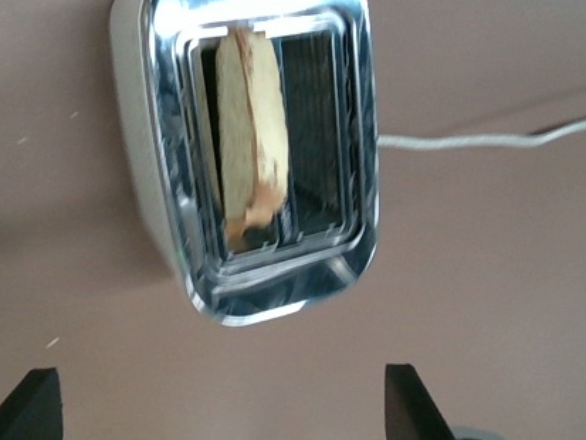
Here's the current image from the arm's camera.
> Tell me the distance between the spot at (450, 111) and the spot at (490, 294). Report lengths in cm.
26.5
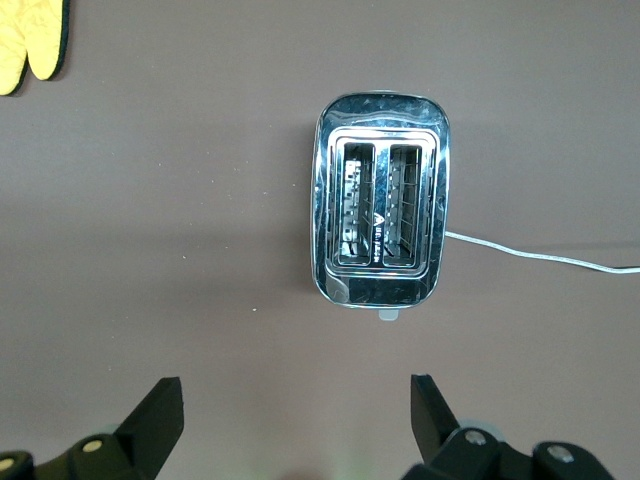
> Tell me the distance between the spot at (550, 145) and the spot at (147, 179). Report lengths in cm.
63.7
